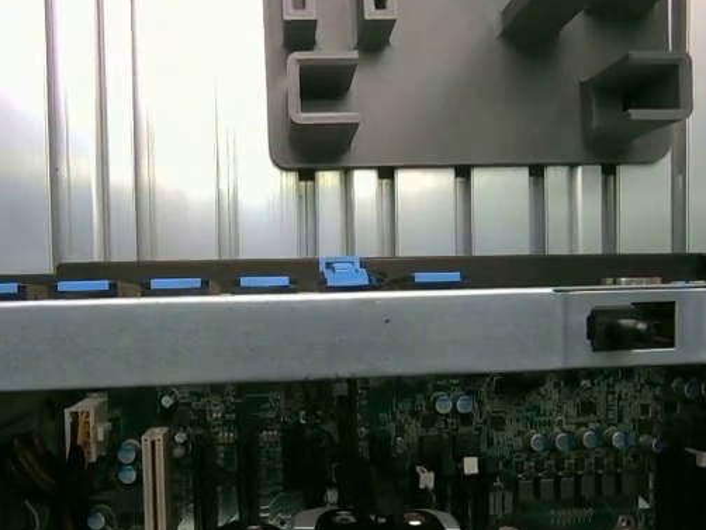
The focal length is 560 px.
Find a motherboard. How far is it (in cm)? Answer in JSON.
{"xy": [559, 449], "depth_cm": 26.7}
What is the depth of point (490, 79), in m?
0.279
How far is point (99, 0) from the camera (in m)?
0.267
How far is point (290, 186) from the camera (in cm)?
27.5
